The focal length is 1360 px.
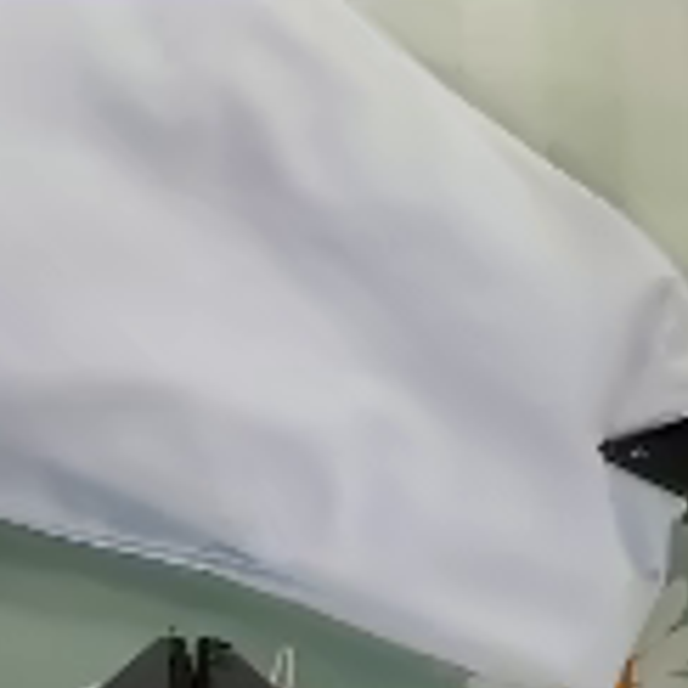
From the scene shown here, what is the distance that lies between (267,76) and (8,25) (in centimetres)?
7.2

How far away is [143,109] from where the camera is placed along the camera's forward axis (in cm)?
36.1

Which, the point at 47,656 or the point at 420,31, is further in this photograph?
the point at 420,31

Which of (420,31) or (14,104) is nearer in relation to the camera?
(14,104)

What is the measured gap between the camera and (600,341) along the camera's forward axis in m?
0.428

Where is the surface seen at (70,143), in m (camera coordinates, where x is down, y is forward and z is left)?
(-0.052, 0.350, 0.070)

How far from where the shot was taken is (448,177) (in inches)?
15.82

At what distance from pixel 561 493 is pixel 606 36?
190 millimetres

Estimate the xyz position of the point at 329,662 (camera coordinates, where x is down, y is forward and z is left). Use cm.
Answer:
(9.6, 40.4, 0.4)

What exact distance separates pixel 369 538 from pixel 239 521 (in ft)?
0.136

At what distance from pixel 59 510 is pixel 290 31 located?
0.145m

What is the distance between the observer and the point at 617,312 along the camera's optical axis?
1.423 ft

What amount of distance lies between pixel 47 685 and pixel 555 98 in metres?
0.278

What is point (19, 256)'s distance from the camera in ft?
1.100

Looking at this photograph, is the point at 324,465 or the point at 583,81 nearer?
the point at 324,465

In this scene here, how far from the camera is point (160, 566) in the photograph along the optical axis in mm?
375

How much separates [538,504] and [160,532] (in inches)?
4.75

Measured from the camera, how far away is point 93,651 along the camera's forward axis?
35.6cm

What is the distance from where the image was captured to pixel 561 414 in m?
0.419

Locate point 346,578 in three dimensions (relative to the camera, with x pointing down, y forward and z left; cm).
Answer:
(6.5, 37.4, -0.1)

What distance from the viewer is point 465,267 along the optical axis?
40.2 cm
